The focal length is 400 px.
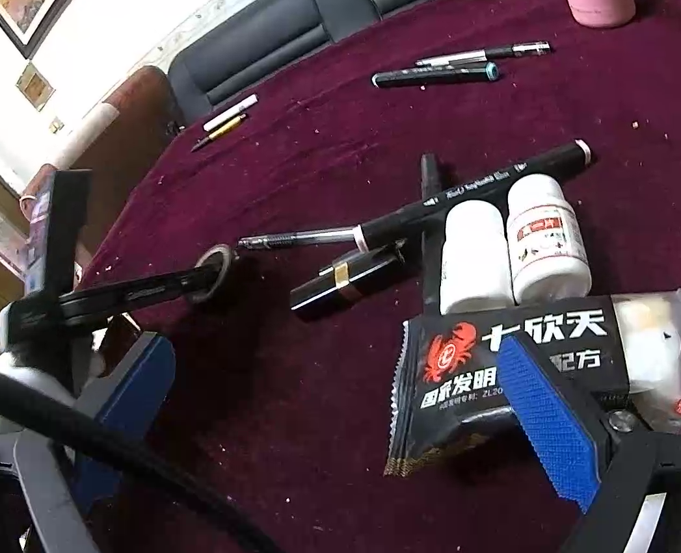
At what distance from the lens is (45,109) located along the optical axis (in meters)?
1.87

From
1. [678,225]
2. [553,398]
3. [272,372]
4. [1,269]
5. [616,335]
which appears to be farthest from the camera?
[1,269]

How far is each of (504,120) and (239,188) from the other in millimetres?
279

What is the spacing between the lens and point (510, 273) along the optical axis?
153 mm

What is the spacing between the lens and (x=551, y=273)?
0.438 feet

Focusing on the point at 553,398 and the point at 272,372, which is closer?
the point at 553,398

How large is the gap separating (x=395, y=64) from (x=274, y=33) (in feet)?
3.85

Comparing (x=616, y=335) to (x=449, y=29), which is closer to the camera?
(x=616, y=335)

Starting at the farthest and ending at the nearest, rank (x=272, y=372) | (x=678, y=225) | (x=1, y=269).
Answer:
(x=1, y=269) > (x=272, y=372) > (x=678, y=225)

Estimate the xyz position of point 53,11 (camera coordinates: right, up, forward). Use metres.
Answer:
(-1.546, 1.339, 1.345)

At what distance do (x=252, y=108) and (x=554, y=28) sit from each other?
464mm

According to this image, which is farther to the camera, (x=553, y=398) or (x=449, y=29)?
(x=449, y=29)

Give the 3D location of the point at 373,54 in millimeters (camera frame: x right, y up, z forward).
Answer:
(43, 284, 458)

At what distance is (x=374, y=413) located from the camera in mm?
171

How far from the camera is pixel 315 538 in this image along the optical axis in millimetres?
149

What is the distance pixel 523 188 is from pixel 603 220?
1.70 inches

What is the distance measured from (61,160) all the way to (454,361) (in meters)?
1.52

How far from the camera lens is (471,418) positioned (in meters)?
0.11

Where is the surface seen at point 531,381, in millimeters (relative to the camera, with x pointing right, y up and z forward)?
(47, -28, 90)

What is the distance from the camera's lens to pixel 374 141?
0.32 m

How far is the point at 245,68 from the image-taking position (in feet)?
4.68

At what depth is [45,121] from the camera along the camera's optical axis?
1.95 m

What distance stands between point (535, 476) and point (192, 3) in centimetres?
195.3
